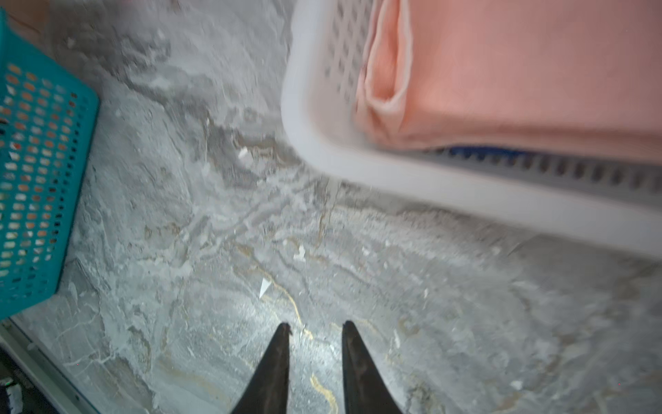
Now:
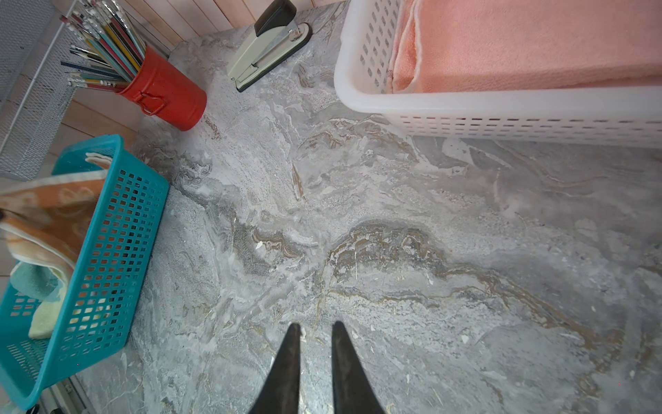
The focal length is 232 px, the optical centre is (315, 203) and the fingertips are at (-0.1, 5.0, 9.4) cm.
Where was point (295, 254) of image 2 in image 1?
[291, 162]
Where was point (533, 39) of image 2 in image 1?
out of view
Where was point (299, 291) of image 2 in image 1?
[296, 205]
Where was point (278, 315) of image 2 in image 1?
[270, 233]
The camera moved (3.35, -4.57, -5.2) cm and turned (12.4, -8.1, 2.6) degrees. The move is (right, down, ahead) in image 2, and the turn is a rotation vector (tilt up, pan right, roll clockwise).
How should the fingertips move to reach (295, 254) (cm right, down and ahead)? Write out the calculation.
In image 1: (291, 162)
Lens distortion: small, but non-square pixels can throw off triangulation
Depth by eye ≈ 28.4 cm
Right of the camera ≈ -2.5 cm
Down from the camera ≈ 5.9 cm
From the fingertips = (right, down, depth) - fingertips = (-2.5, 5.9, 28.4) - (-0.1, 5.0, 9.4) = (-2.4, 0.9, 19.0) cm
Between the fingers? no
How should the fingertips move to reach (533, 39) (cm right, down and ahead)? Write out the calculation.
In image 1: out of view, so can't triangulate
Depth by eye ≈ 18.7 cm
Right of the camera ≈ 17.6 cm
Down from the camera ≈ -12.3 cm
From the fingertips = (right, down, depth) - fingertips = (17.6, -12.3, 18.7) - (-0.1, 5.0, 9.4) = (17.7, -17.3, 9.3) cm
Between the fingers? no
